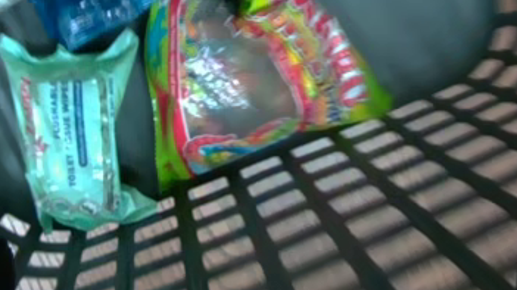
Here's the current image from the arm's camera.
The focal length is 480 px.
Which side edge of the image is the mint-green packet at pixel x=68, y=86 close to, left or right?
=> left
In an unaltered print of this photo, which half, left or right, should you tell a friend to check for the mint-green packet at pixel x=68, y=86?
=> left
